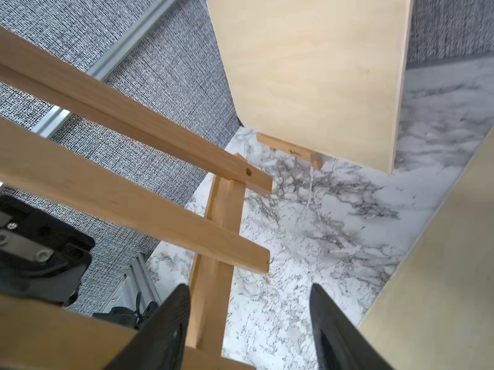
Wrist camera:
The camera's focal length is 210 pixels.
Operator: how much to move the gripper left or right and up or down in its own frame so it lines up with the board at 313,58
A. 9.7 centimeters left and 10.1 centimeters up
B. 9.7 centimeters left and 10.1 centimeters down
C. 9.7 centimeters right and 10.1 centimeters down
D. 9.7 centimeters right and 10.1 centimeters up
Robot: D
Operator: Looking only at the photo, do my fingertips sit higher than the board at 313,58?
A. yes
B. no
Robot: B
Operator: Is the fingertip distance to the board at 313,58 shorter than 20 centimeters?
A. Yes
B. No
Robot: B
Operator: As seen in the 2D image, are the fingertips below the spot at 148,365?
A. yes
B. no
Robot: B
